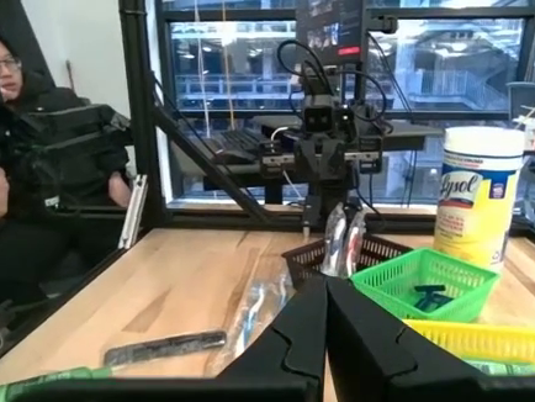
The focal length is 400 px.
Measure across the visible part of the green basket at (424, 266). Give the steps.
Real size ≈ 14.0 cm
Edges: (371, 267), (482, 308)
Size in the image = sqrt((482 - 371)^2 + (308 - 267)^2) = 118 px
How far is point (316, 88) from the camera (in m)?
0.573
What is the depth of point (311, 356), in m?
0.063
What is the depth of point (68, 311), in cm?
51.3
